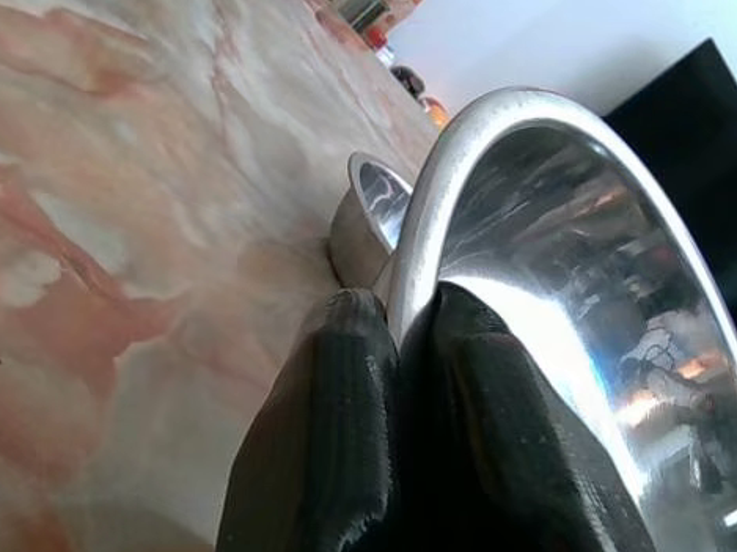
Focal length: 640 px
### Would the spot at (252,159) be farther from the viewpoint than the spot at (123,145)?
Yes.

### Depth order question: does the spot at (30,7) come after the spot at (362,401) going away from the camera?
Yes.

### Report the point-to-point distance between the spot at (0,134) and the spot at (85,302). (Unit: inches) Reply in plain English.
The vector from the spot at (0,134) to the spot at (85,302) has a length of 2.4 in.

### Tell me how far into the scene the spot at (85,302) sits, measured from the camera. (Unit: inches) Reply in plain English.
The spot at (85,302) lies at roughly 7.2 in from the camera.

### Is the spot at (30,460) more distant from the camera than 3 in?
Yes.

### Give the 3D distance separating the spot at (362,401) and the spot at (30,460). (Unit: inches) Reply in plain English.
Going straight from the spot at (362,401) to the spot at (30,460) covers 4.4 in.

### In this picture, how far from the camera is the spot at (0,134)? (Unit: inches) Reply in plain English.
From the lens, the spot at (0,134) is about 7.6 in away.

